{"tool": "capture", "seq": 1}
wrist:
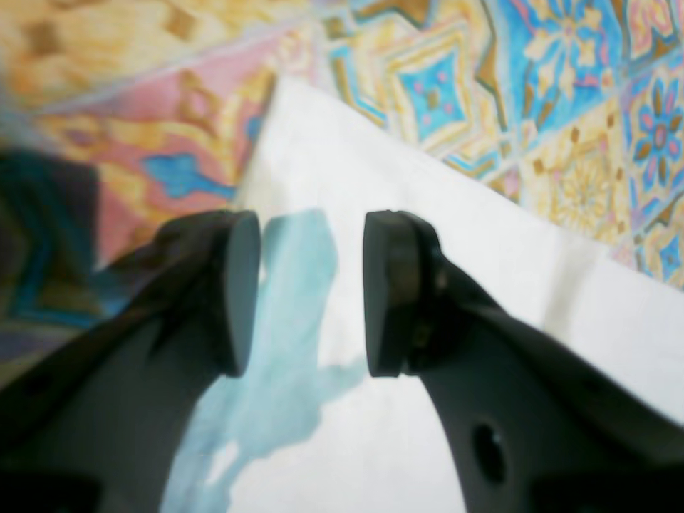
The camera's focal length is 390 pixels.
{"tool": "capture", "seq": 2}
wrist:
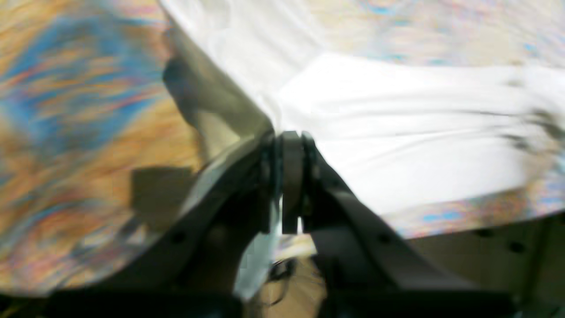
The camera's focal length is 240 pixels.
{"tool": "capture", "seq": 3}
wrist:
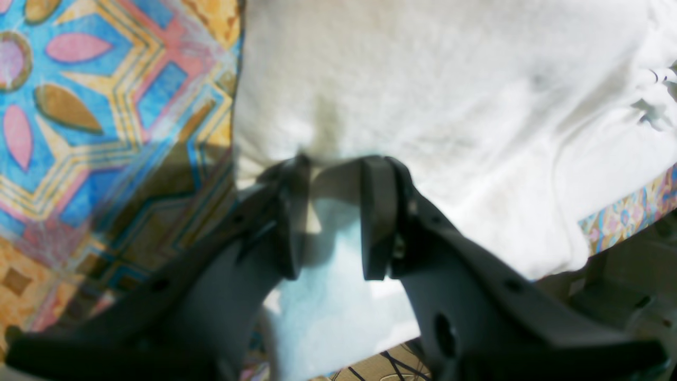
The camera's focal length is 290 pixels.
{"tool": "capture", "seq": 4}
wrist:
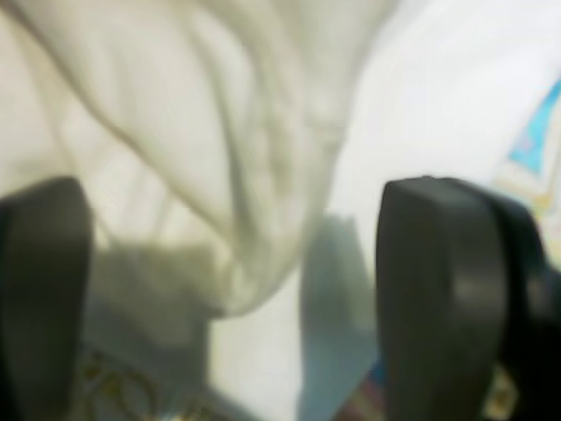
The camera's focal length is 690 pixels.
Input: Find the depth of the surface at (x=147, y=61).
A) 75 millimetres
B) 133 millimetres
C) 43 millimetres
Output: B
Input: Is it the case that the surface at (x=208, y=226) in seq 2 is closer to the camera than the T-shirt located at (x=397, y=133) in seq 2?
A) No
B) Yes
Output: B
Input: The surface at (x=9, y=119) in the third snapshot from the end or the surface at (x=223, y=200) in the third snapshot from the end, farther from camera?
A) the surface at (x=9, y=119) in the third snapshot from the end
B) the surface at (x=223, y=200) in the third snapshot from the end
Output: A
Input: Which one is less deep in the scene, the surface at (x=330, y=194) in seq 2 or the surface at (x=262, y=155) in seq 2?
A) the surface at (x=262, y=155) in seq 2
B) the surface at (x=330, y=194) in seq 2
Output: B
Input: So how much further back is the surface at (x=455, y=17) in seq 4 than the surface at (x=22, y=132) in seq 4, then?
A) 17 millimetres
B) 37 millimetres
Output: B
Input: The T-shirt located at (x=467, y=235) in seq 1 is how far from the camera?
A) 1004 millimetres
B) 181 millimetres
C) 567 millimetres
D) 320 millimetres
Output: B
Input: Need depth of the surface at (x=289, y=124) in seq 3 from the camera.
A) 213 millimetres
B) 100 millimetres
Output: B
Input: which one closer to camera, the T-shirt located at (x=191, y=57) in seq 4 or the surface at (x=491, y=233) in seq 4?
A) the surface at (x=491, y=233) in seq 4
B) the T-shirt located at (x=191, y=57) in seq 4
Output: A
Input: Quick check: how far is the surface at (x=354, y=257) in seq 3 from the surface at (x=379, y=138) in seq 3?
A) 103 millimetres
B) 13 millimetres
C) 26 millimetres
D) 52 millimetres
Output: D
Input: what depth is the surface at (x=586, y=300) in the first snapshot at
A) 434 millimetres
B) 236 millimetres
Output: B
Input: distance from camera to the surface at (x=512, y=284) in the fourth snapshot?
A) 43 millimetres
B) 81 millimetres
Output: B
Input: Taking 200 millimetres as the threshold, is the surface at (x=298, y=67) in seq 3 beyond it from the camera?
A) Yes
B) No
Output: B
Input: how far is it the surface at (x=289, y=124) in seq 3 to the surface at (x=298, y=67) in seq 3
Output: 19 millimetres
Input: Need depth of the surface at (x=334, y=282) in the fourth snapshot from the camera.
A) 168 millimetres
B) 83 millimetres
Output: A
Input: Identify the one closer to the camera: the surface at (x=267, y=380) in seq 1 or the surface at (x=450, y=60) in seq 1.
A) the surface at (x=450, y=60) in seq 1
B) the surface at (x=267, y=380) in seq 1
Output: B
